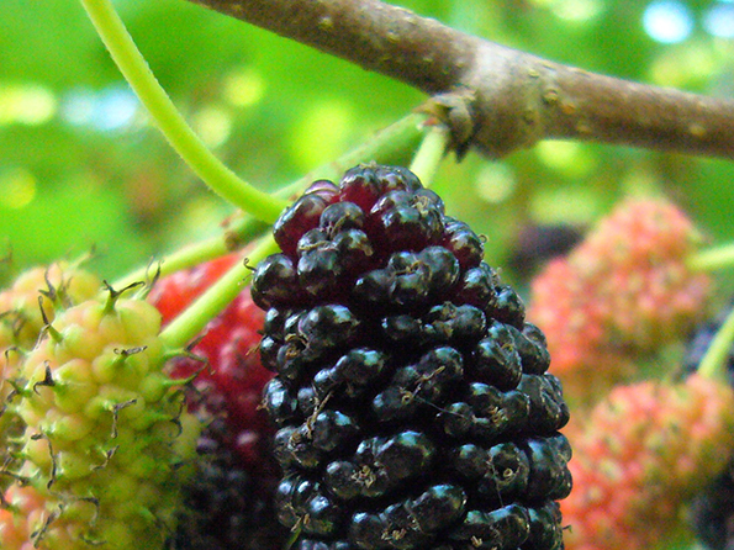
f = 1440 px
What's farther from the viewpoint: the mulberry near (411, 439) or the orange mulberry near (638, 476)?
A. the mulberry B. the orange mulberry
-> B. the orange mulberry
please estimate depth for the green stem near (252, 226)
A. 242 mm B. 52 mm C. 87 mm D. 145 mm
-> C. 87 mm
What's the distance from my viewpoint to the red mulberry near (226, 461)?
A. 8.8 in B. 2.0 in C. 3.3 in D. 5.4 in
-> C. 3.3 in
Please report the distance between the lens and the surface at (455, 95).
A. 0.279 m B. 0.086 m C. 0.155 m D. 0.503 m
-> B. 0.086 m
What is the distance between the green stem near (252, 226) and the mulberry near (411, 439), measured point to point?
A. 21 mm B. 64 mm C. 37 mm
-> A. 21 mm
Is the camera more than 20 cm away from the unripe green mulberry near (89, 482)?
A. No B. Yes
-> A. No
